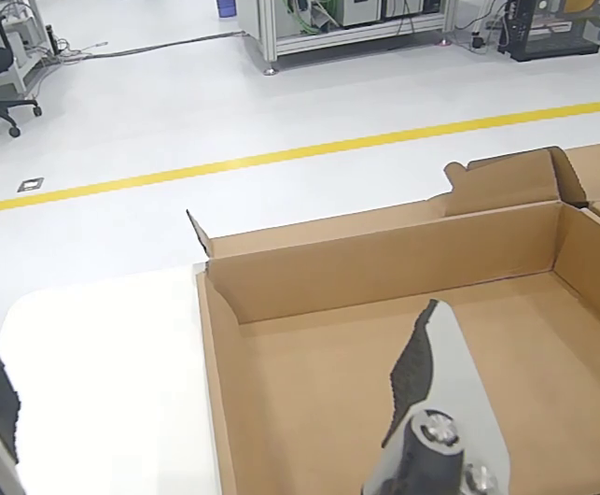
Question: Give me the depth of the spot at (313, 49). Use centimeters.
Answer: 306.1

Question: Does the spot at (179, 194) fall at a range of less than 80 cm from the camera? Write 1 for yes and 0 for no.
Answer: 0

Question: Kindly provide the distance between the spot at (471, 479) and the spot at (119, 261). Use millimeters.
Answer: 1666

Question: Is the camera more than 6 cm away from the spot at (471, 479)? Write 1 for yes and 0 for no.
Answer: 1

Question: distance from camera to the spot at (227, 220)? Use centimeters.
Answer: 179.1

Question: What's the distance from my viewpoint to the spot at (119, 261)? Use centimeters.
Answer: 159.9

